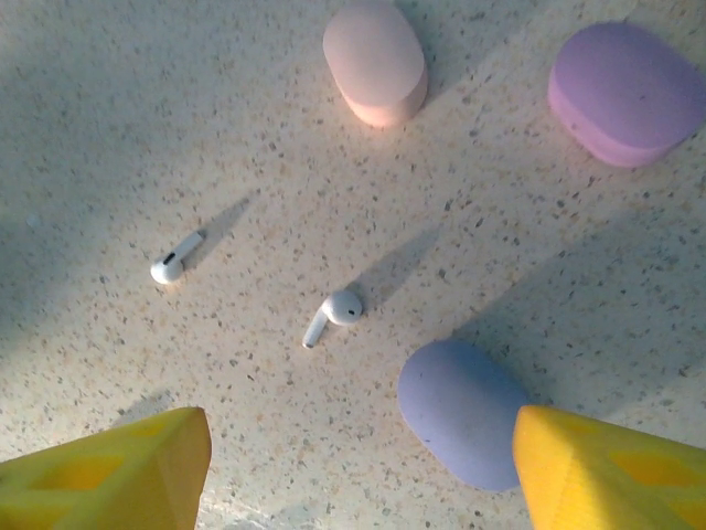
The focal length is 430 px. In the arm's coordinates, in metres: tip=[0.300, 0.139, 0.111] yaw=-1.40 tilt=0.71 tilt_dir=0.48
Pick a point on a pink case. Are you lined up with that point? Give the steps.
Pink case: pixel (375, 57)
Going straight down, the gripper lands at: (409, 399)
Gap right in the image: about -0.010 m
Gap up in the image: about 0.147 m
Image right, in the arm's axes = (cos(yaw), sin(yaw)) = (cos(-1.40), sin(-1.40)) = (0.170, -0.985)
Image up, in the arm's axes = (-sin(yaw), cos(yaw)) = (0.985, 0.170)
Move = gap right * image right + gap up * image up = -0.010 * (0.170, -0.985) + 0.147 * (0.985, 0.170) = (0.143, 0.035) m
Goal = tip + move = (0.300, 0.139) + (0.143, 0.035) = (0.443, 0.174) m
Length of the move = sqrt(0.143^2 + 0.035^2) = 0.147 m
Lined up (within 0.02 m)? 0.147 >= 0.02, so no
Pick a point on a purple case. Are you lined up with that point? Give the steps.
Purple case: pixel (628, 91)
Going straight down, the gripper lands at: (409, 399)
Gap right in the image: about 0.088 m
Gap up in the image: about 0.114 m
Image right, in the arm's axes = (cos(yaw), sin(yaw)) = (cos(-1.40), sin(-1.40)) = (0.170, -0.985)
Image up, in the arm's axes = (-sin(yaw), cos(yaw)) = (0.985, 0.170)
Move = gap right * image right + gap up * image up = 0.088 * (0.170, -0.985) + 0.114 * (0.985, 0.170) = (0.127, -0.067) m
Goal = tip + move = (0.300, 0.139) + (0.127, -0.067) = (0.427, 0.072) m
Length of the move = sqrt(0.127^2 + (-0.067)^2) = 0.144 m
Lined up (within 0.02 m)? 0.144 >= 0.02, so no
